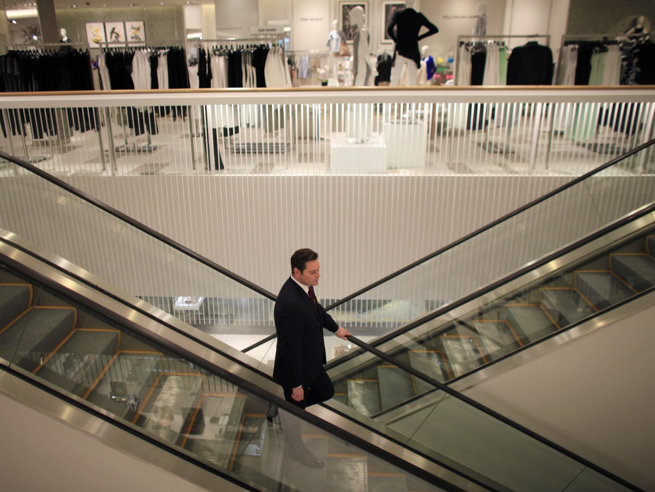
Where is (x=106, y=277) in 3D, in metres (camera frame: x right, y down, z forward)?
(-2.13, 0.31, 4.80)

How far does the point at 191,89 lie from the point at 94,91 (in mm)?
1024

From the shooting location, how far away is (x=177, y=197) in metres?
5.34

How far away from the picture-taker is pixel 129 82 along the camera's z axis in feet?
23.1

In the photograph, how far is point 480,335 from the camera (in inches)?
147

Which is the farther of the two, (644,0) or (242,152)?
(644,0)

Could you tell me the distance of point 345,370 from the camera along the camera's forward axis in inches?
143

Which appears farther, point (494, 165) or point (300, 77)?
point (300, 77)

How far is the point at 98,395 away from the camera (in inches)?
92.5

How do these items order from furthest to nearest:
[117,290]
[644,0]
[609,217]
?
[644,0] > [609,217] > [117,290]

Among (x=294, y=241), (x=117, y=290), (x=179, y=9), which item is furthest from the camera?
(x=179, y=9)

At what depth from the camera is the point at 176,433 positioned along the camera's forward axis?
2.42 meters

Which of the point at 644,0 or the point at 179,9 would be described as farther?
the point at 179,9

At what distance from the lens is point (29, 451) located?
236 centimetres

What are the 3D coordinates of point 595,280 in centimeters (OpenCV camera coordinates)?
(190, 25, 363)

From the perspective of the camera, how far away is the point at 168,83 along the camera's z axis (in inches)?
274

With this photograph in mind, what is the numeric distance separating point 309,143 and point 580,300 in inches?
115

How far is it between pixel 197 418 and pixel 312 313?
0.80m

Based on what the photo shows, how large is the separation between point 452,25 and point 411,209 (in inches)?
281

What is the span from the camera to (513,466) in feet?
11.8

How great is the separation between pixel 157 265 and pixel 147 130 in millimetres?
1637

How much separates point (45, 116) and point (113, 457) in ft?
13.4

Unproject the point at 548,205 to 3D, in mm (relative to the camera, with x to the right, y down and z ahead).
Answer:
(2043, -370, 4737)
